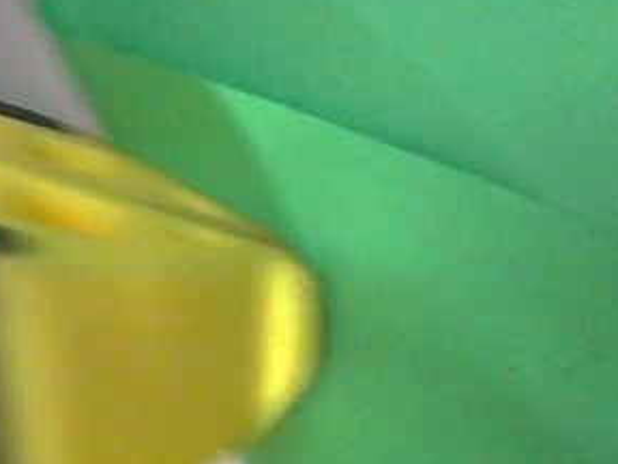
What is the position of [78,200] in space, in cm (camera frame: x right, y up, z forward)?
(-2.2, 0.3, 8.0)

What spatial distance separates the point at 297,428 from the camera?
97 millimetres

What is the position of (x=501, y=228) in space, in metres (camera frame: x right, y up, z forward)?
(0.017, 0.000, 0.078)

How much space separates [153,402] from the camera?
7.4 cm

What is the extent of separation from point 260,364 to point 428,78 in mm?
32

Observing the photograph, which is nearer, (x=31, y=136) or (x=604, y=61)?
(x=604, y=61)

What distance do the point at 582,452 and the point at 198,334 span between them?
3.6 cm

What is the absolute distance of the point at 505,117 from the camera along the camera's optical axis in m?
0.076

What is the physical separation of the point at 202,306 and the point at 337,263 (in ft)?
0.057

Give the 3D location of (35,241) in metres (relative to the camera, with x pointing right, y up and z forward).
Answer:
(-0.021, -0.001, 0.064)

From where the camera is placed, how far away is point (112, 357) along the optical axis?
6.9 centimetres

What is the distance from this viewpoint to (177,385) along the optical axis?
0.076 metres

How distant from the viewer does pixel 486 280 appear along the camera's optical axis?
3.15 inches

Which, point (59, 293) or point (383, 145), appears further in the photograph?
point (383, 145)

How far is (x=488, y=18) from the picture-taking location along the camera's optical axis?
0.075 meters

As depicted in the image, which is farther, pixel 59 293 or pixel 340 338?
pixel 340 338

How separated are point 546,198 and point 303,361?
31 millimetres

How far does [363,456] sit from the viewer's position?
0.092 metres

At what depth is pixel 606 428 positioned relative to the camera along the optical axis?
7.6 cm
